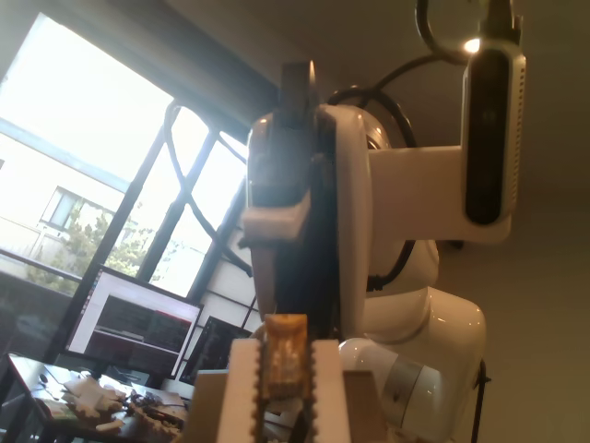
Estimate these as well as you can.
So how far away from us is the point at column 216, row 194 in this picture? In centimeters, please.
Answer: The camera is 299 cm from the point at column 216, row 194.
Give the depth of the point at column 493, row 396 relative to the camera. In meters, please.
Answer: About 3.17 m from the camera.
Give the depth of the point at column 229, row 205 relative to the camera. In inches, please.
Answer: Roughly 119 in.
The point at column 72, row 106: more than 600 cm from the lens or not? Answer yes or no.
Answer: No.
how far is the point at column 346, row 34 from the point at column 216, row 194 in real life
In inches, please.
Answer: 41 in
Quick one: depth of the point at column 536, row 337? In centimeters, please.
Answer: It's 319 cm away.
